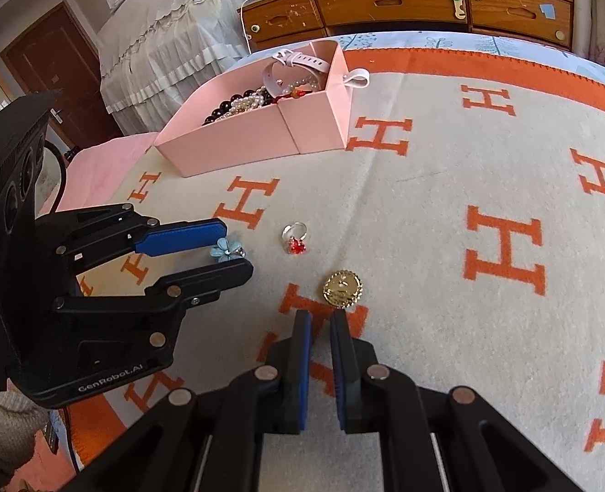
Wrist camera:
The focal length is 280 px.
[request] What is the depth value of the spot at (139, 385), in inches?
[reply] 5.9 in
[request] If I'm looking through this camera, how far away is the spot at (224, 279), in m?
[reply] 0.146 m
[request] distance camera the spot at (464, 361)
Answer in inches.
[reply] 3.9 in
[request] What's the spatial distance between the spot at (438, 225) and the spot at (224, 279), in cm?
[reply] 11.8 cm
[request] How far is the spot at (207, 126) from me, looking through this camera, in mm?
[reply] 195 mm
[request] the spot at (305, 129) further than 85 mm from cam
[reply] Yes
